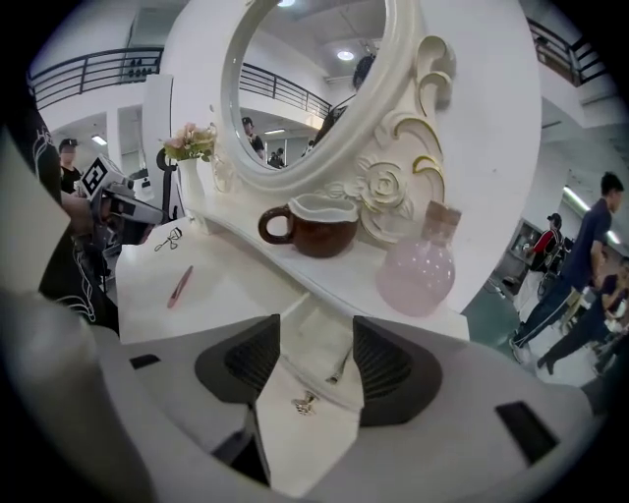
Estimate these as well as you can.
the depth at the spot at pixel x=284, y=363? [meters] It's roughly 0.153 m from the lens.
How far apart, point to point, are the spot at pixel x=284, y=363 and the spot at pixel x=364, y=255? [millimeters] roughly 180 mm
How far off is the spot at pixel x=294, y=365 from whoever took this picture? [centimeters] The spot at pixel x=294, y=365 sits about 14.8 cm away.
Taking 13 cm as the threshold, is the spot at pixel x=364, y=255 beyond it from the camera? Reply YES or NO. YES
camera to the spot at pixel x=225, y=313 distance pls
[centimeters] Roughly 21.0 cm from the viewpoint.
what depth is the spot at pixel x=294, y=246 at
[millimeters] About 225 mm.
